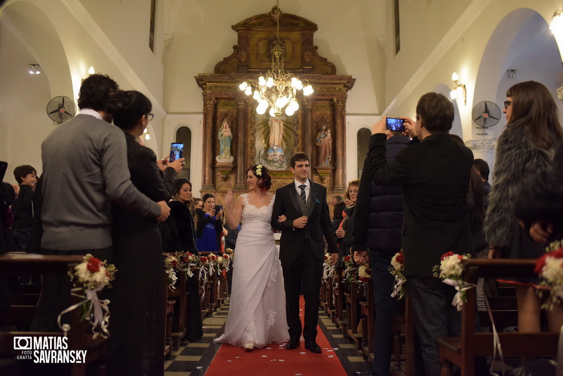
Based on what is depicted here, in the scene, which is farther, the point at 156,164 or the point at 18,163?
the point at 18,163

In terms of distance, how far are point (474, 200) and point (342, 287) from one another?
8.81ft

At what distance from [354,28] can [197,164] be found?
6820 mm

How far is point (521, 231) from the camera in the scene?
2578 millimetres

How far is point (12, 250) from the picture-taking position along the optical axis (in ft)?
16.6

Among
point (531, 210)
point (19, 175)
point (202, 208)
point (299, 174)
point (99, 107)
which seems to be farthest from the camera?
point (202, 208)

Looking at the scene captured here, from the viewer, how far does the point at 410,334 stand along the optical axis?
3.04m

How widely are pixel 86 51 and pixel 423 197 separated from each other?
836 centimetres

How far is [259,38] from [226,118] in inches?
113

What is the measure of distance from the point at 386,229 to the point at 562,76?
1654 millimetres

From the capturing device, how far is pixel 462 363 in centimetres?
217

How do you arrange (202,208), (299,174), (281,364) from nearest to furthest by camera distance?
(281,364) < (299,174) < (202,208)

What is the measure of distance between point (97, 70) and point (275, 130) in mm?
5704

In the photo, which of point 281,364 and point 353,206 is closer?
point 281,364

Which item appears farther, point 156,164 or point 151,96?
point 151,96

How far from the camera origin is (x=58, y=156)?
241 cm

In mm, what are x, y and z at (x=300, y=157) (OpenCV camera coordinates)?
(202, -316, 4816)

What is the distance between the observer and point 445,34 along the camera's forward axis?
9.85m

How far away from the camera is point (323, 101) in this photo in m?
14.7

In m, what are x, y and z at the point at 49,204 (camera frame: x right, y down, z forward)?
(-1.20, 0.09, 2.39)

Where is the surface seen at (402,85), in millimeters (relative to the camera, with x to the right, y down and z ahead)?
(3373, -2862, 12961)

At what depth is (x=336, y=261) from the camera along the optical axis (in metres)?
5.27

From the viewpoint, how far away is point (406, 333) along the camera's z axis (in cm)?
304
